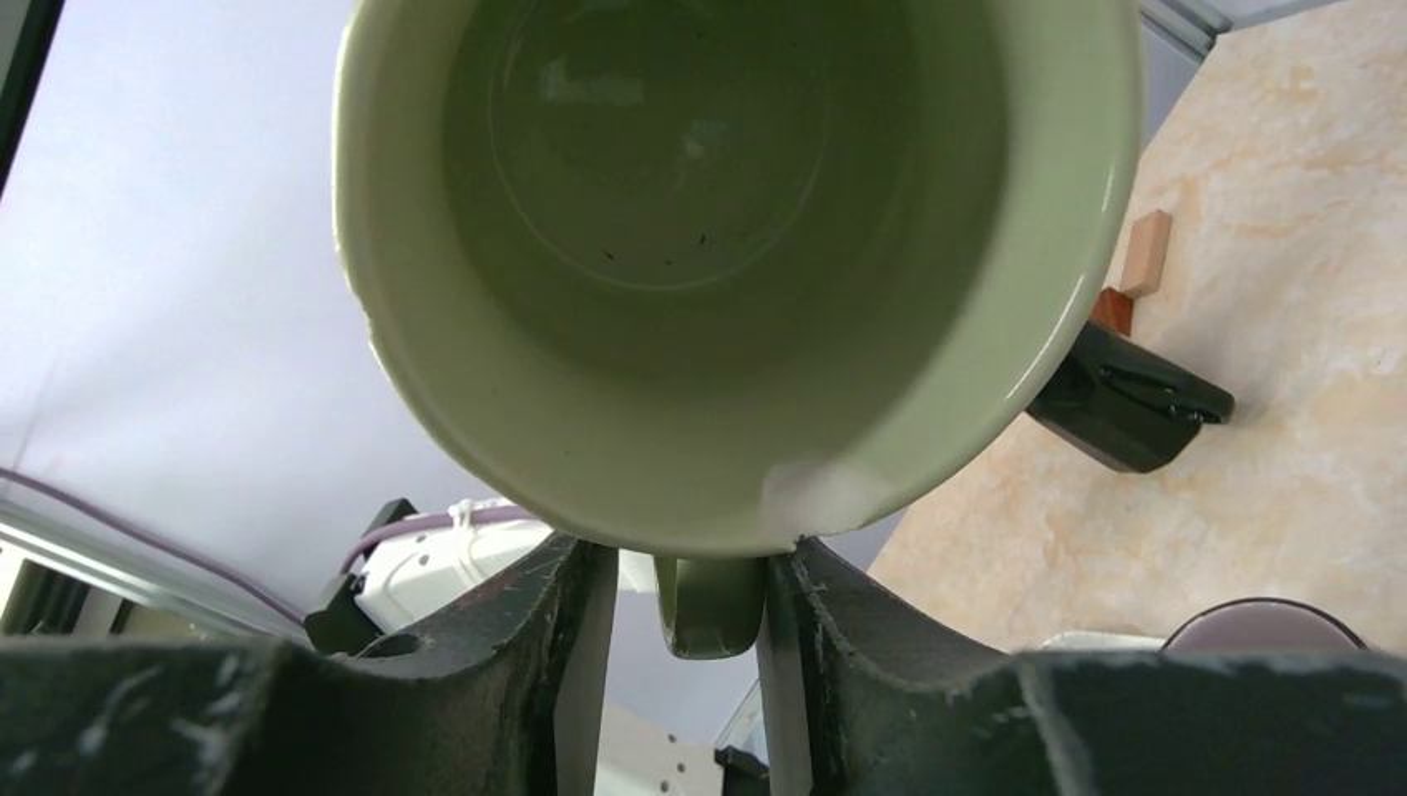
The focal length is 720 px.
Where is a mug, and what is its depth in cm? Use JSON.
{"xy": [730, 219], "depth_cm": 13.7}
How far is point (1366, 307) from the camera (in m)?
0.399
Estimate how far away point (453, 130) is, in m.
0.106
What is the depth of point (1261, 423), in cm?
42.3
